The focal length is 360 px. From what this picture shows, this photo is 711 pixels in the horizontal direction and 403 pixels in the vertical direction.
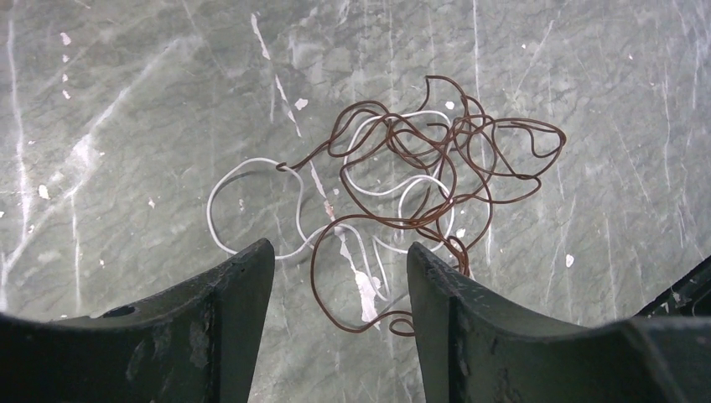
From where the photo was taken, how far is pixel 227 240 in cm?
20.8

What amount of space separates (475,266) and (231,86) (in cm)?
20.4

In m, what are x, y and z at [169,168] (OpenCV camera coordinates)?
(-0.103, -0.020, 0.201)

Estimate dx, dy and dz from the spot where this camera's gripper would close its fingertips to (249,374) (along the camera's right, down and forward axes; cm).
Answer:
(-2.7, 3.6, -3.7)

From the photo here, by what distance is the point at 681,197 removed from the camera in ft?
1.15

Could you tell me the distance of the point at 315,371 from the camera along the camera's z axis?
0.708ft

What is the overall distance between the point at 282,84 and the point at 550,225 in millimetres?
232

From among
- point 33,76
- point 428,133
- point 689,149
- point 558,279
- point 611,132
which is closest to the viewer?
point 33,76

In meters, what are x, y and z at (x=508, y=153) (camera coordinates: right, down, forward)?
(0.121, -0.040, 0.284)

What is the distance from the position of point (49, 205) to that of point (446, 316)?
0.663 feet

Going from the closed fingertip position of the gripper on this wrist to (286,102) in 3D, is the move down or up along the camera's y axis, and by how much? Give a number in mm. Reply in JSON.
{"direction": "up", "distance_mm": 82}

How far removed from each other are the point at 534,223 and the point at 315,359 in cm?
19.5

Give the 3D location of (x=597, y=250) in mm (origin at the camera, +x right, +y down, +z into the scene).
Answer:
(206, 40, 304)

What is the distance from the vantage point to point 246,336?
0.11 meters

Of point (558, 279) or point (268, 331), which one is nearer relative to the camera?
point (268, 331)

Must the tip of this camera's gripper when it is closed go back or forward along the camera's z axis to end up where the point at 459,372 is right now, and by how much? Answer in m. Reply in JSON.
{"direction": "back", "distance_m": 0.075}

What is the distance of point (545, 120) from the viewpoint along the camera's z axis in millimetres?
301

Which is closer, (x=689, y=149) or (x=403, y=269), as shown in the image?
(x=403, y=269)

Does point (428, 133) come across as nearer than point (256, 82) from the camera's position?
No

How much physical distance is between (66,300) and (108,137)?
0.09 m

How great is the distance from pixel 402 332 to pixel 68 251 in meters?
0.20

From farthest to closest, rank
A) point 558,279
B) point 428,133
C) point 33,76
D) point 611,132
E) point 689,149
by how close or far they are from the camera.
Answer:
point 689,149, point 611,132, point 558,279, point 428,133, point 33,76

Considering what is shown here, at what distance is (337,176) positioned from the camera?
0.23 metres

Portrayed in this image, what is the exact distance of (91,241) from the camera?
185 mm

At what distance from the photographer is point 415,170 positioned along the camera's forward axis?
0.833 ft

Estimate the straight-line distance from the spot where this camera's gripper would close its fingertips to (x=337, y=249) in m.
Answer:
0.08

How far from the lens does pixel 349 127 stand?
9.47 inches
